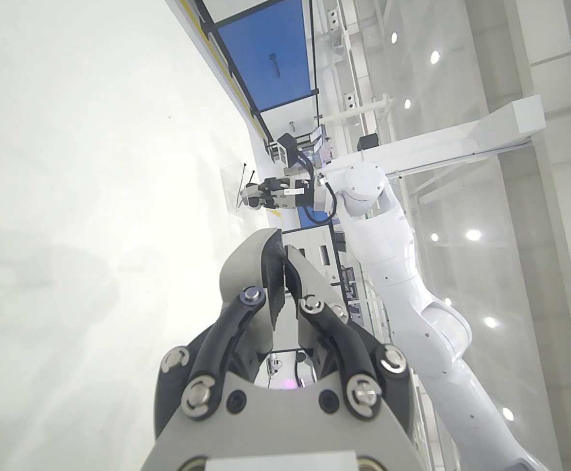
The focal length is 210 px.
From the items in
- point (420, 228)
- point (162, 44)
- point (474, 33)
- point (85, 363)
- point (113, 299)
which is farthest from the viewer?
point (420, 228)

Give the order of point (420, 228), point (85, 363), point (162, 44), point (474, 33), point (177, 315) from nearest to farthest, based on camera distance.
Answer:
point (85, 363) → point (177, 315) → point (162, 44) → point (474, 33) → point (420, 228)

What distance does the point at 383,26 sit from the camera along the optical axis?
12.629 feet

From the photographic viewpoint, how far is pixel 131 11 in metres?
0.246

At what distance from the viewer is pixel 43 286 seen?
0.130 metres

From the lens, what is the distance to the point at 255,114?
2421mm

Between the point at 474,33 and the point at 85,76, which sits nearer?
the point at 85,76

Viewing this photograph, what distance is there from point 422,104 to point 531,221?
2.182 meters

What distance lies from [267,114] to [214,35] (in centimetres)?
91.8

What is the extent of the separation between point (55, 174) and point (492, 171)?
155.87 inches

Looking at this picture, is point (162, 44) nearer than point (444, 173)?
Yes

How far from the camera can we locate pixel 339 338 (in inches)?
2.87

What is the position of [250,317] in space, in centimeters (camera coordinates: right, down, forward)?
(-1.3, 3.1, 8.2)

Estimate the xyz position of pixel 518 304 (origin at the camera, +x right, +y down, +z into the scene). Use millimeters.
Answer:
(2924, 865, 2807)

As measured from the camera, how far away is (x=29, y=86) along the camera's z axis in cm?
14.0

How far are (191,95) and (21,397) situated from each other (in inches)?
16.00

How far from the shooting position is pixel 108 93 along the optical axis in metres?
0.200

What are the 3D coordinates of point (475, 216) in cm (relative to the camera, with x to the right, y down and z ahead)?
(266.2, -27.4, 313.3)

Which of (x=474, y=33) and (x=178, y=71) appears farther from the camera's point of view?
(x=474, y=33)

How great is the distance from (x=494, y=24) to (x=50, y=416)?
430.7 centimetres

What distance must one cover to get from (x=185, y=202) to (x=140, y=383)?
0.675 ft

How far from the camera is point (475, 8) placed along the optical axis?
2.655m

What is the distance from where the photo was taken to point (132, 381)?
176 millimetres
